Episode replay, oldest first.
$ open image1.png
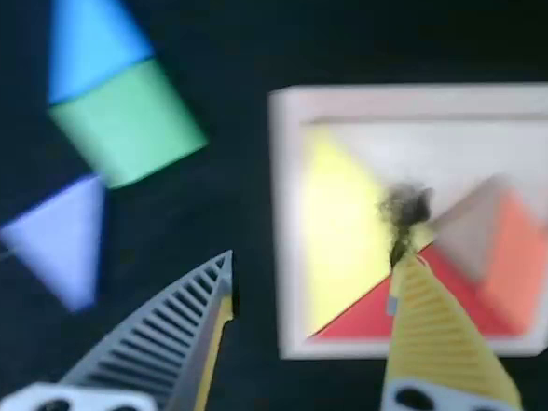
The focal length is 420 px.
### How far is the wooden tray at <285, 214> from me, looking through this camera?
about 171 mm

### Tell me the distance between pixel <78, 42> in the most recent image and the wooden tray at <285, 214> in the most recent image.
about 97 mm

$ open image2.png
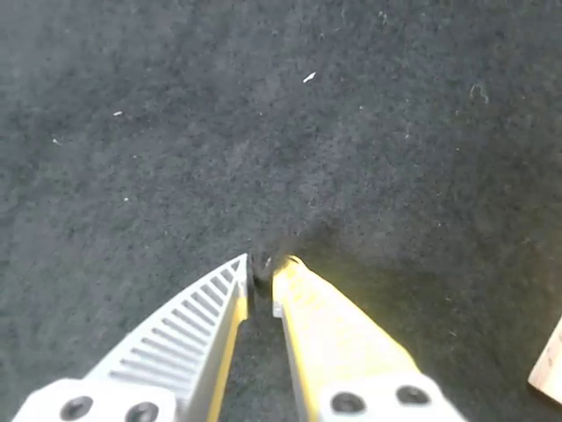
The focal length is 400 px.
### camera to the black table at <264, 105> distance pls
about 144 mm

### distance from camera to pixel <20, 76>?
about 147 mm

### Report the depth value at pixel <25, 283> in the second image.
about 146 mm

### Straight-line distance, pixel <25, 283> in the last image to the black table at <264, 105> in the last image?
about 108 mm

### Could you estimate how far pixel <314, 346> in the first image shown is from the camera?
about 201 mm

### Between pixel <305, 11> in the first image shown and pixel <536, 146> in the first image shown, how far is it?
about 99 mm

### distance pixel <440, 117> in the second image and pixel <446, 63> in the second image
about 19 mm

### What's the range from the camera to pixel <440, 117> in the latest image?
about 143 mm

